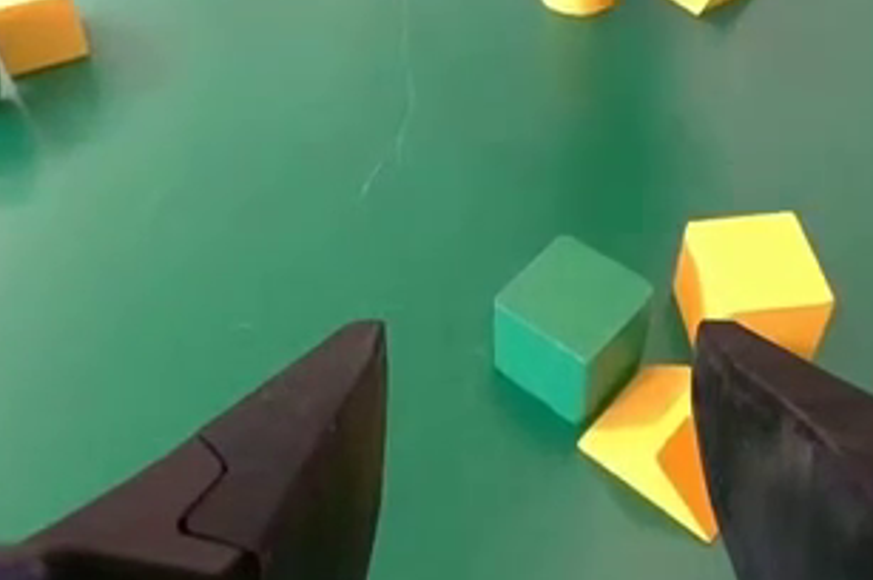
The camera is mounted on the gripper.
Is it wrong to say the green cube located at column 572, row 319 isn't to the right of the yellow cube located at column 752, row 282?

No

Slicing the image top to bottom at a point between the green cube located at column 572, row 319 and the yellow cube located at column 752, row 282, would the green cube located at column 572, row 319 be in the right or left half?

Left

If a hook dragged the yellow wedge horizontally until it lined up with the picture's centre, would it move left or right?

Left

